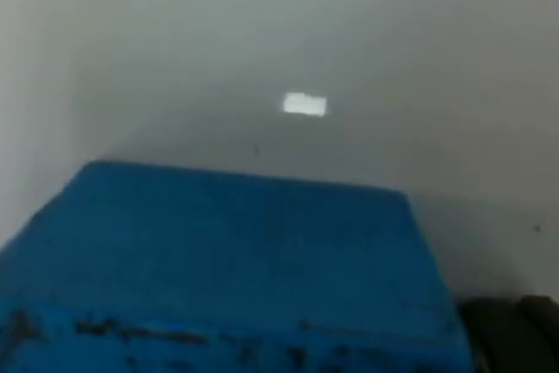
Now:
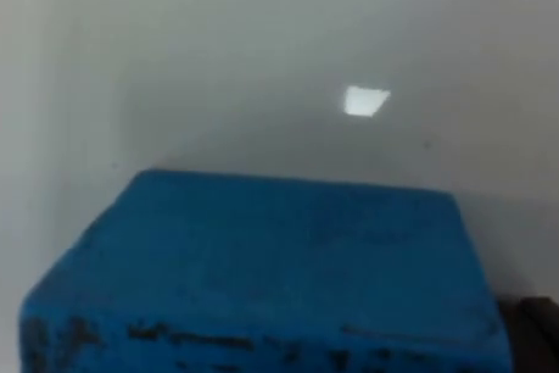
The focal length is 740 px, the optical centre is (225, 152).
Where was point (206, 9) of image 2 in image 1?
[33, 4]
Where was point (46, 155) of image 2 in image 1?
out of view
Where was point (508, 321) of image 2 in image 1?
on the gripper
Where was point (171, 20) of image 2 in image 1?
out of view
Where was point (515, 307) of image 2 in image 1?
on the gripper
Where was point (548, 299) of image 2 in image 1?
on the gripper
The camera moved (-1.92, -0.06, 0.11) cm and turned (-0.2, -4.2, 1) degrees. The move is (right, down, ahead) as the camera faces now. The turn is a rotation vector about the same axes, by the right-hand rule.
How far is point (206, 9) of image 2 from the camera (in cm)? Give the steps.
In image 1: (33, 4)
Lens distortion: small
Without the rotation = (33, 4) rotated by (0.2, 4.2, -1) degrees = (87, 7)
Parallax in x = 87 - 206 = -119 px
Pixels from centre = 87 - 225 = -138 px
Depth = (focal length * move right - pixels from centre * move ahead) / parallax = (740 * (-1.92) - (-138) * 0.11) / (-119) = (-1420.8 - (-15.18)) / (-119) = -1405.62 / (-119) = 11.8 cm
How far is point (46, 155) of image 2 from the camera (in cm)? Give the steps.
In image 1: out of view, so can't triangulate
Depth ~ 13.1 cm
